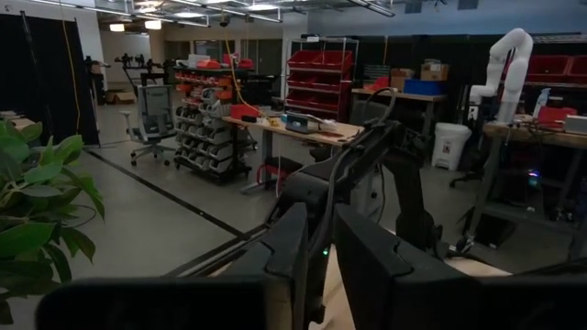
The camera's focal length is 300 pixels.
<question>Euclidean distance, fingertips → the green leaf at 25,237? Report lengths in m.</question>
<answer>0.245 metres.</answer>
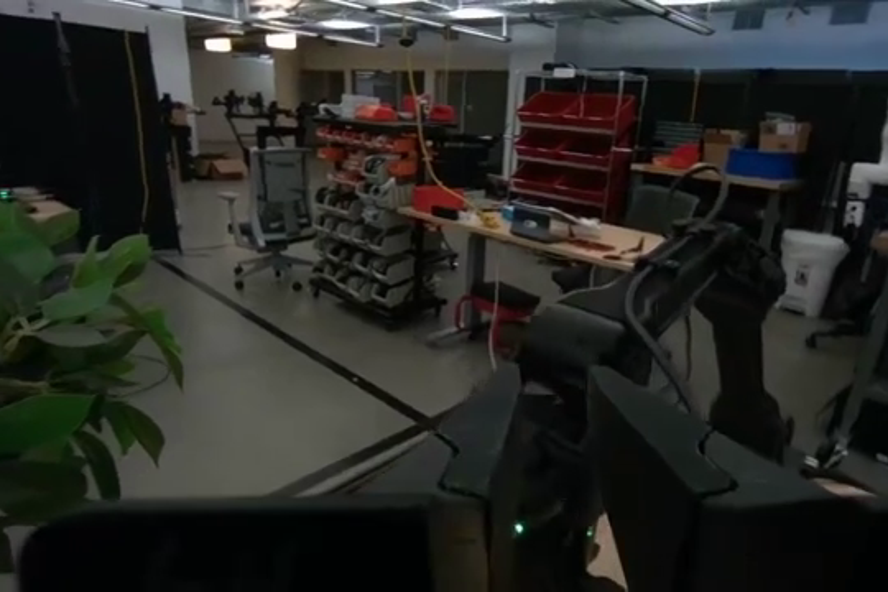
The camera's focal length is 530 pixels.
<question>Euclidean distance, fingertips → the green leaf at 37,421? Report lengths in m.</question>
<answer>0.233 metres.</answer>
